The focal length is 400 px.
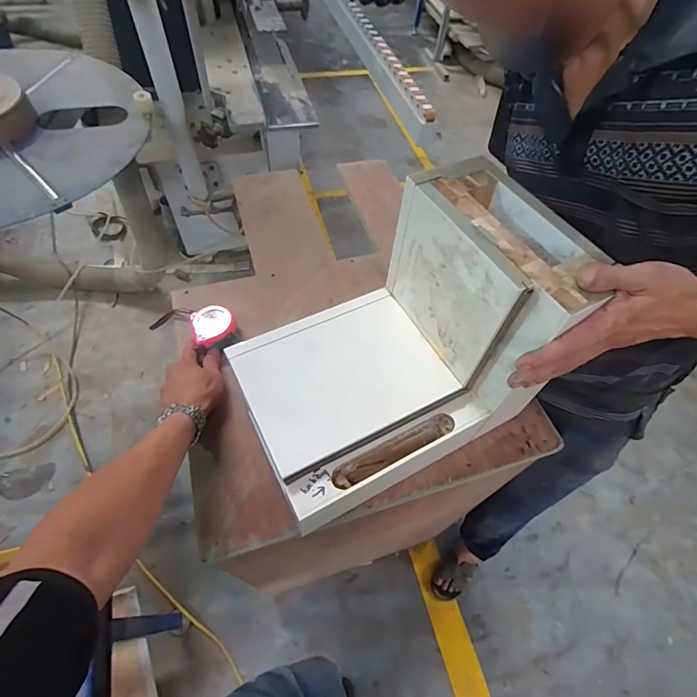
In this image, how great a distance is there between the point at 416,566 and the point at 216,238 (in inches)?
63.29

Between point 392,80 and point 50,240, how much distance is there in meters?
1.909

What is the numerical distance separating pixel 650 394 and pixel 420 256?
16.81 inches

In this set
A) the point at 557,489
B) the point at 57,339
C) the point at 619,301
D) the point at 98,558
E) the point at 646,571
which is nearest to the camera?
the point at 98,558

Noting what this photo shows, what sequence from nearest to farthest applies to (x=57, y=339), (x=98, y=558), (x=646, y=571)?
1. (x=98, y=558)
2. (x=646, y=571)
3. (x=57, y=339)

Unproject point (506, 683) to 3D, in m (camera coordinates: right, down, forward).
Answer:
(0.464, 0.986, 1.183)

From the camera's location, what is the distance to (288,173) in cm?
100.2

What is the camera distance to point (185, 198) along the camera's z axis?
1.667 meters

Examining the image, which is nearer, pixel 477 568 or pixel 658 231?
pixel 658 231

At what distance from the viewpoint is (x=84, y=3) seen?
3.809 feet

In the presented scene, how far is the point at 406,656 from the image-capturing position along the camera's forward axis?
3.969 ft

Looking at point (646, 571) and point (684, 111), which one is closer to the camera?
point (684, 111)

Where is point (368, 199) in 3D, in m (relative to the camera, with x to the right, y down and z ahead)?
(0.047, -0.348, 0.937)

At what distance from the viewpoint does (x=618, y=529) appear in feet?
4.871

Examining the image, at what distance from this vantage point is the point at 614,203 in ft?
1.412

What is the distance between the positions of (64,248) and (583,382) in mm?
2457

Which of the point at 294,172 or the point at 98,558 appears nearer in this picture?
the point at 98,558

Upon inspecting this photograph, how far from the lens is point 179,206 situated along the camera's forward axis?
1.673 meters

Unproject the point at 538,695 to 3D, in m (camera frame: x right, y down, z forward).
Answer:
(0.553, 1.010, 1.172)

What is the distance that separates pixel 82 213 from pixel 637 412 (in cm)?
247.9

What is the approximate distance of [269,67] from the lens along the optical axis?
4.000 ft

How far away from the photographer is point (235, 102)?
107.7cm

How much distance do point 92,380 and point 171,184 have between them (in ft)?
2.869
